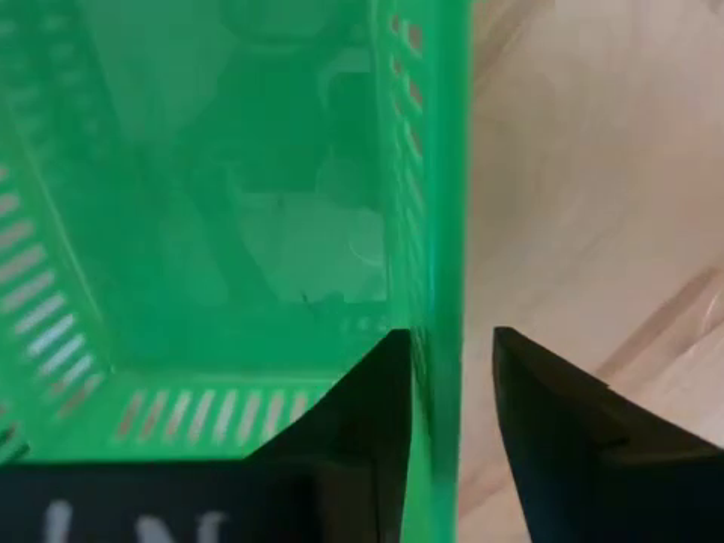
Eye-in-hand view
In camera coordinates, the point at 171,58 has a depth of 116 millimetres.
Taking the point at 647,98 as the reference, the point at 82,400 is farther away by 53 millimetres.
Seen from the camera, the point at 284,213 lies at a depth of 131 millimetres.
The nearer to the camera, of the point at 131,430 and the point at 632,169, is the point at 632,169.
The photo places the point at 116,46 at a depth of 117 millimetres.
